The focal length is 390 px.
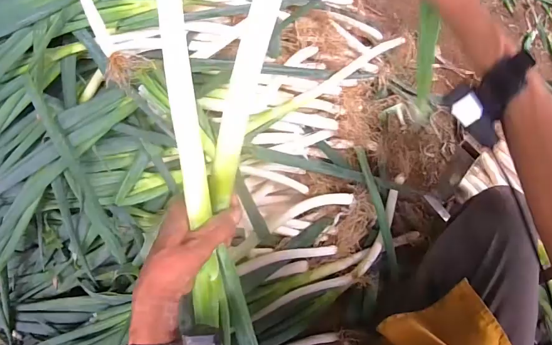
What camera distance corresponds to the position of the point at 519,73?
0.293 metres

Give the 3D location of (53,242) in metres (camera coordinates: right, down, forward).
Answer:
(-0.457, 0.154, 0.700)

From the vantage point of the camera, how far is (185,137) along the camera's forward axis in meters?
0.322

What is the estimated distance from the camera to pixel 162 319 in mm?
333

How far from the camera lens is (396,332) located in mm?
455

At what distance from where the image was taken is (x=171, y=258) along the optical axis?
0.323 meters

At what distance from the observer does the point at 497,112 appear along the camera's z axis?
0.325 m

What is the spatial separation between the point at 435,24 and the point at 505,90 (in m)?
0.157

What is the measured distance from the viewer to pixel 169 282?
32.5 centimetres

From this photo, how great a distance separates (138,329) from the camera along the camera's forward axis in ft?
1.041

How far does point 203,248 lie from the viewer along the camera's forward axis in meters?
0.335

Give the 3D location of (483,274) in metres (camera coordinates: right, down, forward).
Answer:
(0.263, 0.128, 0.424)

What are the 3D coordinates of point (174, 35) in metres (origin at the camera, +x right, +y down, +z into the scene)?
(-0.079, -0.109, 0.287)
